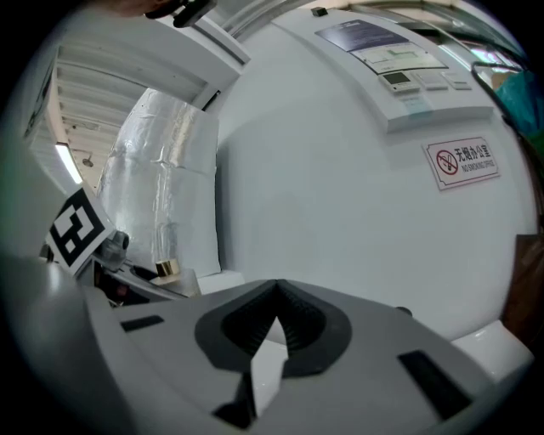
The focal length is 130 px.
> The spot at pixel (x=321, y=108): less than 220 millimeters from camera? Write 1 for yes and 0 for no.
0
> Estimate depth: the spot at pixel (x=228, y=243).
~482 millimeters
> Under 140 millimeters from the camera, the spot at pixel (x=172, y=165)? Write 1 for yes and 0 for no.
0
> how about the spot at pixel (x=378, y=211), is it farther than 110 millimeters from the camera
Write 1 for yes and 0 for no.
1
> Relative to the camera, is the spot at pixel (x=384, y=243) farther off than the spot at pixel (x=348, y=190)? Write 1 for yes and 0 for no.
0
